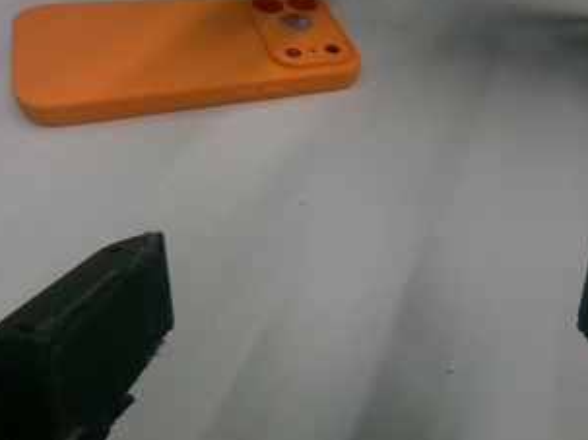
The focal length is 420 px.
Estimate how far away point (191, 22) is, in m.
0.207
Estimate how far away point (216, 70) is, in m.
0.189
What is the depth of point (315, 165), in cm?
18.1
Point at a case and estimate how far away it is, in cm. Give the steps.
Position in the image: (179, 55)
Endpoints: (12, 67), (355, 47)
Size in pixels = sqrt((355 - 12)^2 + (67 - 47)^2) = 344 px
True size: about 15.1 cm
Depth = focal length * true size / size in pixels = 420 * 15.1 / 344 = 18.4 cm
